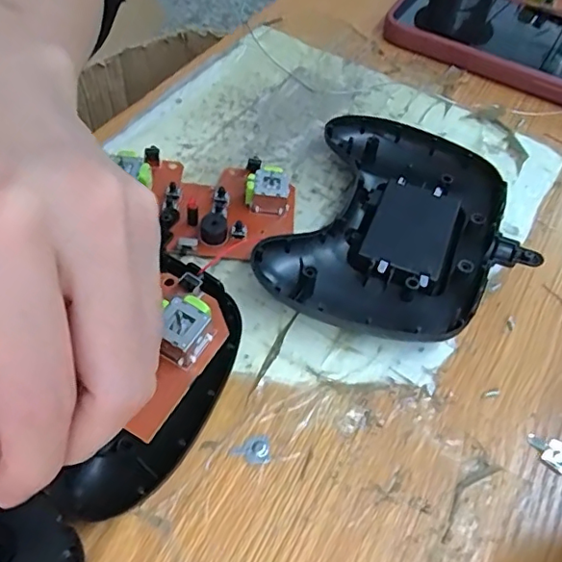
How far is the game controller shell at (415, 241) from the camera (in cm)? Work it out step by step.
Edge pixels: (325, 134), (543, 262)
Physical size ≈ 11.4 cm
Size in pixels = √((543 − 325)² + (262 − 134)²) = 253 px
Focal length ≈ 550 px
Distance from the camera = focal length × physical size / size in pixels = 550 × 11.4 / 253 = 24.8 cm
